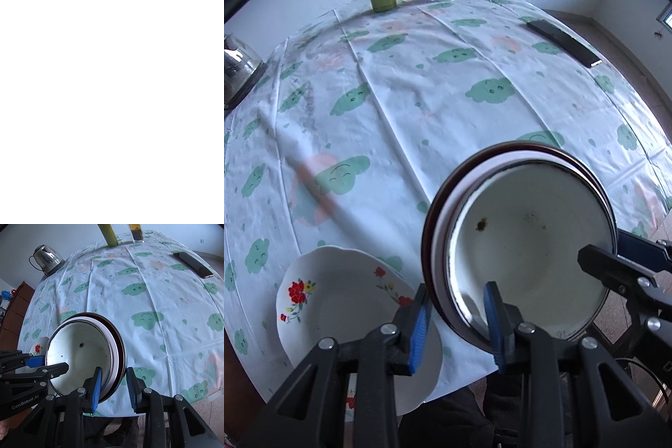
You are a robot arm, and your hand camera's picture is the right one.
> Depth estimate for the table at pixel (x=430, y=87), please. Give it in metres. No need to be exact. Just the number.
0.23
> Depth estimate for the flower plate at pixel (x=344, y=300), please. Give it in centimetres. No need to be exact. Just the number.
19
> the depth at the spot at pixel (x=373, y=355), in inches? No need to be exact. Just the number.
2
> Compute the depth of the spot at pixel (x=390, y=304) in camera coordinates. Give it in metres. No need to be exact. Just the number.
0.17
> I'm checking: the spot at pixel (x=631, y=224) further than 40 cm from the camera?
no
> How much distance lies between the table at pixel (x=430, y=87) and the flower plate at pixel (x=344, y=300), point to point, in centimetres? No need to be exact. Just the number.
27
